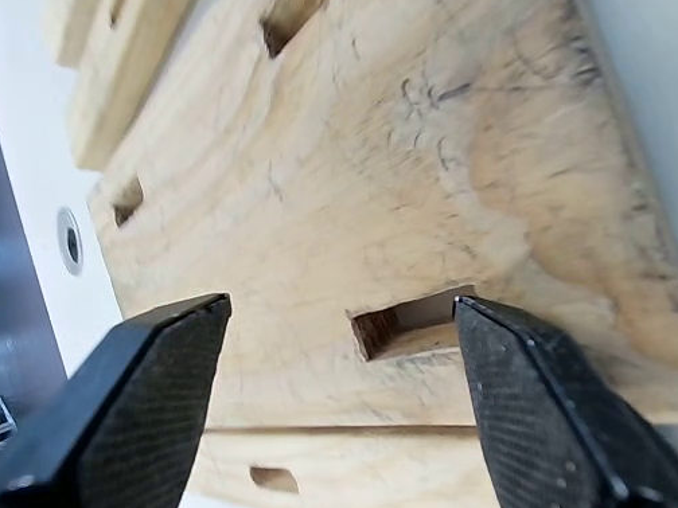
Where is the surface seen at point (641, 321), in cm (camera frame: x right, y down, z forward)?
(5.7, 1.3, 7.5)

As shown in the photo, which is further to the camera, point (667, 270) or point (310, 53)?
point (310, 53)

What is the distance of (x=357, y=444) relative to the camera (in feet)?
0.413

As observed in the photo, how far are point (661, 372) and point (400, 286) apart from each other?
0.053 metres

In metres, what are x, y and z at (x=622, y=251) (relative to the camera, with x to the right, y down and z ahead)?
(0.054, 0.000, 0.076)

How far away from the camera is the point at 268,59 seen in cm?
13.7

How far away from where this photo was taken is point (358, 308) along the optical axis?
0.352 feet

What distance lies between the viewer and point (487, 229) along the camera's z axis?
0.095 metres

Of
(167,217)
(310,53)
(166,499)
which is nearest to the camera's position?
(166,499)

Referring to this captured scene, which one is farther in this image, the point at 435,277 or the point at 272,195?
the point at 272,195

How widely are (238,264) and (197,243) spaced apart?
27 millimetres

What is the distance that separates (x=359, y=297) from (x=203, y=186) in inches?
3.88

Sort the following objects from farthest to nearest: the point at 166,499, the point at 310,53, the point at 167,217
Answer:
the point at 167,217 > the point at 310,53 > the point at 166,499

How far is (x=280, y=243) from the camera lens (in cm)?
13.2

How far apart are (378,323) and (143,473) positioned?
0.066 m

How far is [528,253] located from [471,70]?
3.9cm

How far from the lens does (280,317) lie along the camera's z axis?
130 millimetres

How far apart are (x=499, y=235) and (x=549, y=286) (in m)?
0.016

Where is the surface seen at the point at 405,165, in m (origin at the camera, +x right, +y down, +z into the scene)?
(0.016, -0.022, 0.102)

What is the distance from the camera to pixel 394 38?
9.2 cm

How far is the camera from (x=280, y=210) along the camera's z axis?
5.73 inches

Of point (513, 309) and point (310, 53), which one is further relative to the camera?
point (310, 53)

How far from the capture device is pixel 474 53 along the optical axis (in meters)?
0.087
